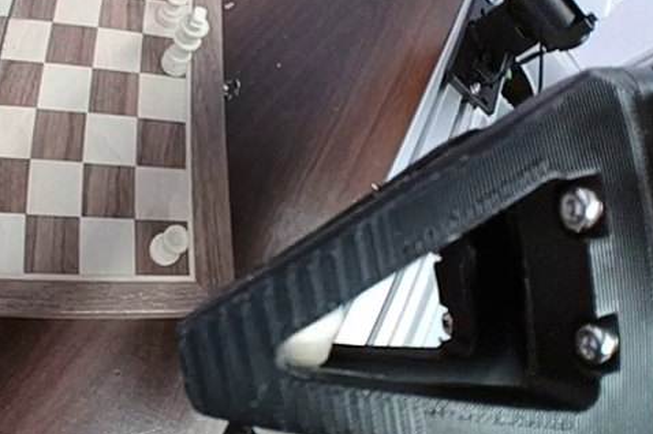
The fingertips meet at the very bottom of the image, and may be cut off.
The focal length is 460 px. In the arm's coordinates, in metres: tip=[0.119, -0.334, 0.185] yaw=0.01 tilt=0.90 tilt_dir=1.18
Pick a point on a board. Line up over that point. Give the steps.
Board: pixel (84, 287)
Spot straight below the gripper: (290, 432)
Offset right in the picture ≈ -0.044 m
Offset up in the picture ≈ 0.050 m
Picture right, in the arm's axes = (cos(yaw), sin(yaw)) = (cos(0.01), sin(0.01)) = (1.000, 0.010)
Picture up, in the arm's axes = (-sin(yaw), cos(yaw)) = (-0.010, 1.000)
Move = offset right · picture right + offset up · picture up = -0.044 · (1.000, 0.010) + 0.050 · (-0.010, 1.000) = (-0.044, 0.050) m
New position = tip + move = (0.119, -0.334) + (-0.044, 0.050) = (0.075, -0.284) m
Length of the move = √((-0.044)² + 0.050²) = 0.067 m
Lined up before moving (within 0.02 m)? 0.067 ≥ 0.02, so no
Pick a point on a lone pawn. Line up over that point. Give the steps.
Lone pawn: pixel (168, 246)
Spot straight below the gripper: (290, 432)
Offset right in the picture ≈ -0.003 m
Offset up in the picture ≈ 0.077 m
Picture right, in the arm's axes = (cos(yaw), sin(yaw)) = (cos(0.01), sin(0.01)) = (1.000, 0.010)
Picture up, in the arm's axes = (-sin(yaw), cos(yaw)) = (-0.010, 1.000)
Move = offset right · picture right + offset up · picture up = -0.003 · (1.000, 0.010) + 0.077 · (-0.010, 1.000) = (-0.004, 0.077) m
New position = tip + move = (0.119, -0.334) + (-0.004, 0.077) = (0.115, -0.257) m
Length of the move = √((-0.004)² + 0.077²) = 0.077 m
Lined up before moving (within 0.02 m)? 0.077 ≥ 0.02, so no
